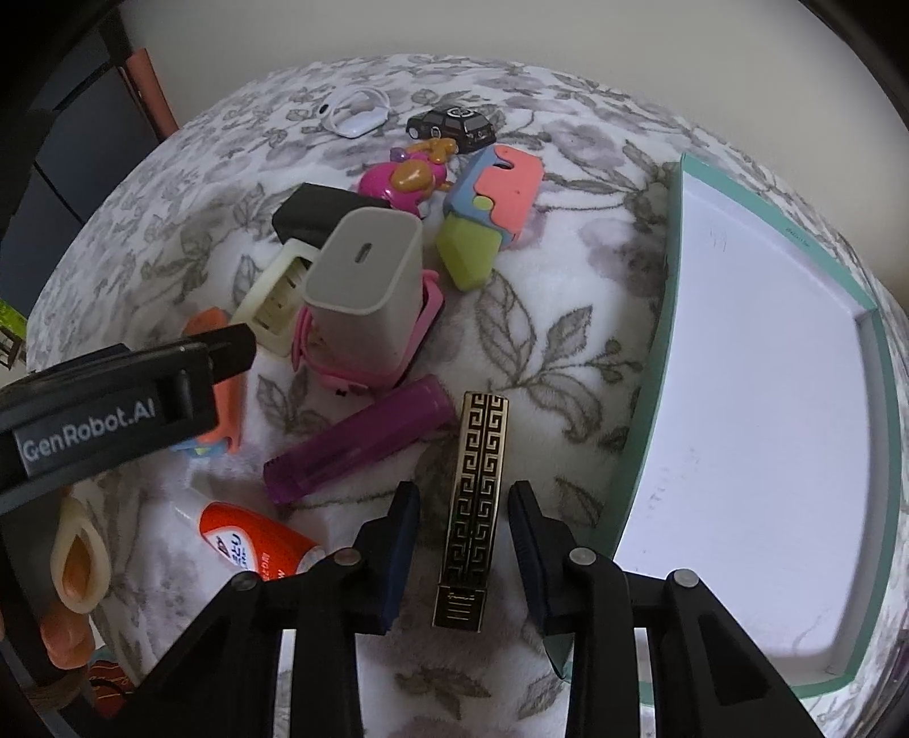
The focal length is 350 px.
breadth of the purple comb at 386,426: 19 millimeters
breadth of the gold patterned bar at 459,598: 15 millimeters
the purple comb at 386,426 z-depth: 124 millimeters
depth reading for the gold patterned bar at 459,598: 96 millimeters
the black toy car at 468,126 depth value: 177 millimeters
